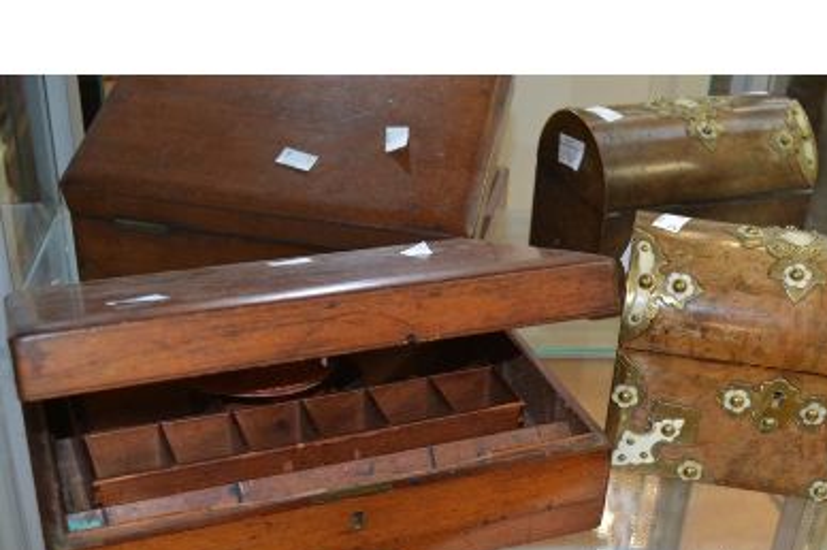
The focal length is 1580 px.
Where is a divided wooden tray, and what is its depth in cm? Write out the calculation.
Pixel: (297, 435)
Edge pixels: (92, 465), (514, 397)
Apparent size = √((514 - 92)² + (465 - 397)²) = 427 px
True size ≈ 26.3 cm
Distance from the camera = focal length · true size / apparent size = 1580 · 26.3 / 427 = 97.3 cm
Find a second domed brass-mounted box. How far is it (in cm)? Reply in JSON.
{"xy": [783, 359], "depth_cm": 98.1}
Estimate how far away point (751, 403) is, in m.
1.000
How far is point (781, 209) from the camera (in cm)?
123.3
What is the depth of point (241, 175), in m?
1.074
